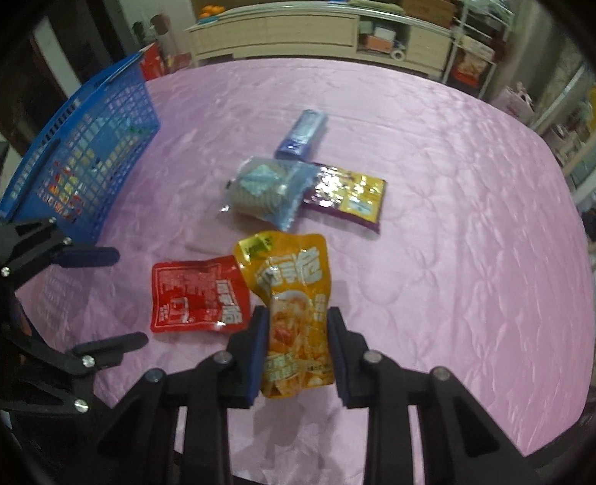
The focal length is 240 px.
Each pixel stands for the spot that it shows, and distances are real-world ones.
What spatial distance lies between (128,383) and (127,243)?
0.137 metres

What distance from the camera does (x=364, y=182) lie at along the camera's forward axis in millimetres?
191

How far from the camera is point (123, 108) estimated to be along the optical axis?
0.598 feet

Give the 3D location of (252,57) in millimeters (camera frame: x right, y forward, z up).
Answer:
(-302, 1191, 1254)

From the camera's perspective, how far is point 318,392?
136 mm

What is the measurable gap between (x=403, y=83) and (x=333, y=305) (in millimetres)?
361

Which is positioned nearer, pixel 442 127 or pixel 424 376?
pixel 424 376

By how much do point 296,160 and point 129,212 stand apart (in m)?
0.189

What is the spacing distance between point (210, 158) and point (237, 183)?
74mm

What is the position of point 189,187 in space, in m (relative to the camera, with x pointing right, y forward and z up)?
(-0.110, 0.215, 0.057)

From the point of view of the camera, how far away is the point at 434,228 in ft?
0.592

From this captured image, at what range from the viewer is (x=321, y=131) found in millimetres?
225

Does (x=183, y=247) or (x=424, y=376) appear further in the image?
(x=183, y=247)

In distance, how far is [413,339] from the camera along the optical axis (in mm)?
145

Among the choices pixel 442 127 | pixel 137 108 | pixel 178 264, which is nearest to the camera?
pixel 178 264

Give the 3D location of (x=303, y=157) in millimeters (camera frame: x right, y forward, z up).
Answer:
(5, 203, 77)

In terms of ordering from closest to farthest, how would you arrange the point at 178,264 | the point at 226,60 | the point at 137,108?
the point at 178,264
the point at 137,108
the point at 226,60

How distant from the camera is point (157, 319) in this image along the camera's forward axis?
15.2cm

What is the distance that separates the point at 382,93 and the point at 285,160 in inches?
8.43

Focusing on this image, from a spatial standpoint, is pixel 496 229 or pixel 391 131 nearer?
pixel 496 229

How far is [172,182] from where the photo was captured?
220 millimetres

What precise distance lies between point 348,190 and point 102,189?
26.5 centimetres

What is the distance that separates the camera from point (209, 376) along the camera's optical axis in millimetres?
64
